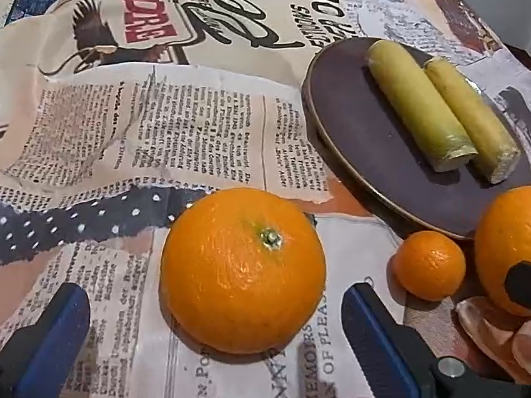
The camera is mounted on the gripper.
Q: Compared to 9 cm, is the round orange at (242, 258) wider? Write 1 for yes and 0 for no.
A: 0
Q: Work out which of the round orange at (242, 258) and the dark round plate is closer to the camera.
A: the round orange
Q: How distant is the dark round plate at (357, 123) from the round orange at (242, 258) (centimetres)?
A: approx. 15.2 cm
